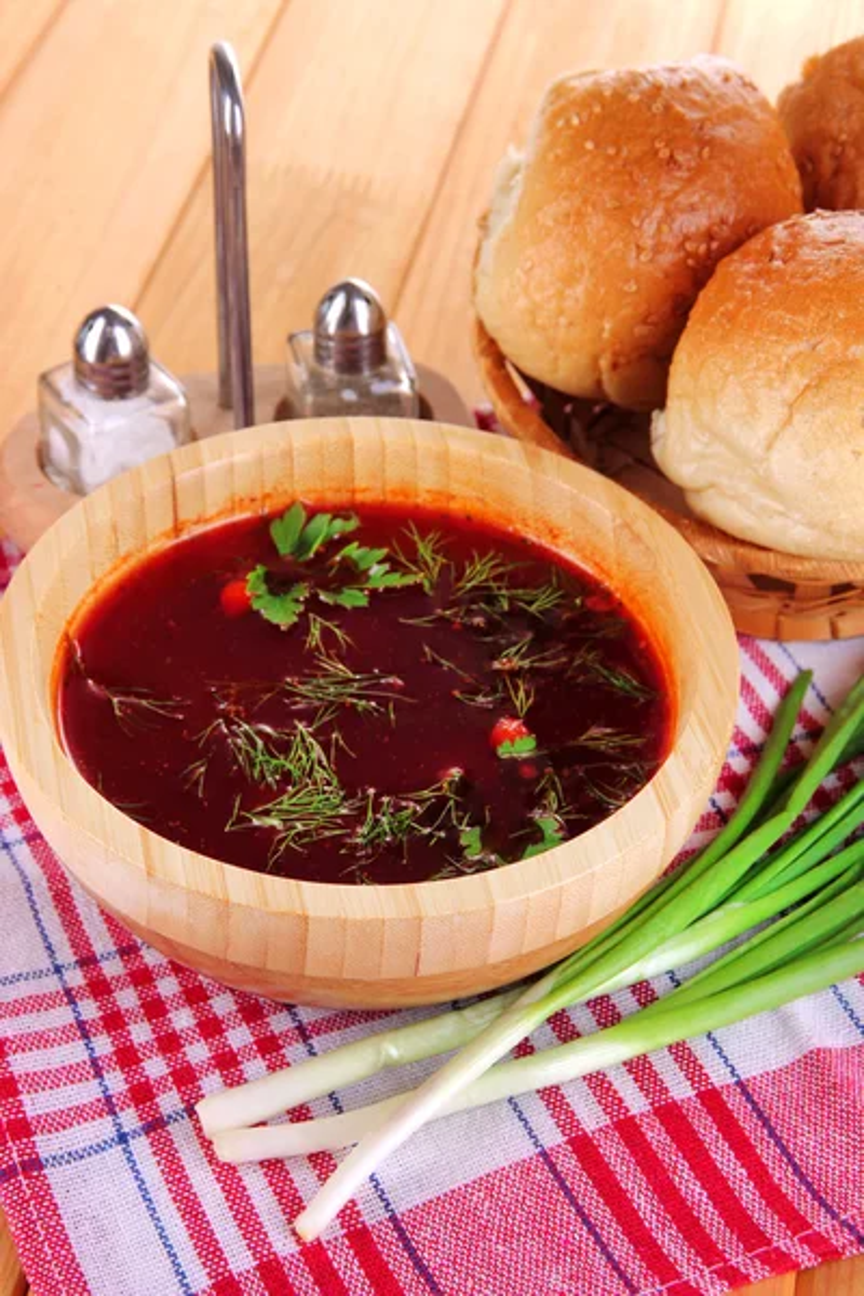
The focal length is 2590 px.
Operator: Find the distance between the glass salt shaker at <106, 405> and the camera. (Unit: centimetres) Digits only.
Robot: 76.7
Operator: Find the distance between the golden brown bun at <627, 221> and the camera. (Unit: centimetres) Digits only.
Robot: 72.9
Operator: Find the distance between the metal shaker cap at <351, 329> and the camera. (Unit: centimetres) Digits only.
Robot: 78.2
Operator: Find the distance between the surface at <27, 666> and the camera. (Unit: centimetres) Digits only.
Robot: 63.8
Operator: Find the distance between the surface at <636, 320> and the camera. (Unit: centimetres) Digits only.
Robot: 73.8
